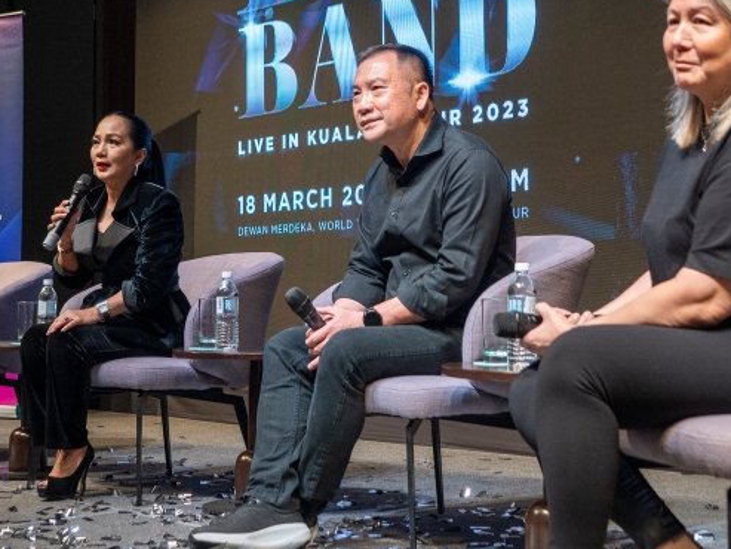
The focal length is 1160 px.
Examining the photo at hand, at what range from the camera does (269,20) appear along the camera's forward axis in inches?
239

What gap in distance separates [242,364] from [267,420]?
79 centimetres

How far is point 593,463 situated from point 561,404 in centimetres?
11

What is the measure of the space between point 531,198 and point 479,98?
1.67 ft

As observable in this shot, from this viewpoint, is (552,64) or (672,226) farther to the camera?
(552,64)

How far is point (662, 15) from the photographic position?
4.42 meters

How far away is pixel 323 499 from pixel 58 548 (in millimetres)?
728

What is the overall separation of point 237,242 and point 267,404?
3383 millimetres

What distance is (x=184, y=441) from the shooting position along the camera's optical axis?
5688 millimetres

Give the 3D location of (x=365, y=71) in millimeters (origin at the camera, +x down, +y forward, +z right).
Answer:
(-563, 3197, 0)

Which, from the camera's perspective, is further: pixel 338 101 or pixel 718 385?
pixel 338 101

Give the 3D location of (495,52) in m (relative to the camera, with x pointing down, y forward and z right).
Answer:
(-0.95, 4.94, 0.56)

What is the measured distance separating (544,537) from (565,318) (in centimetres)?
56

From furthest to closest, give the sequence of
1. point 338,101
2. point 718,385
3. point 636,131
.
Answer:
point 338,101, point 636,131, point 718,385

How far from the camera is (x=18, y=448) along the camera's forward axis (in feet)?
14.3

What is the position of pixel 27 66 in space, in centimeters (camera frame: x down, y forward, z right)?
(-135, 745, -219)

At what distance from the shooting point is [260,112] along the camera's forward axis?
20.0 feet

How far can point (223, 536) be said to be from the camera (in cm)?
271

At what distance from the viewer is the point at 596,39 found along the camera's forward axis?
4.61 metres

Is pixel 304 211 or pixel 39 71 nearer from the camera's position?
pixel 304 211

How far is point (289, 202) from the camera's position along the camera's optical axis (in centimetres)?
591

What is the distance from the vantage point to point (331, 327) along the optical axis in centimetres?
292

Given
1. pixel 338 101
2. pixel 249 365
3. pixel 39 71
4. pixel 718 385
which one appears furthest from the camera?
pixel 39 71
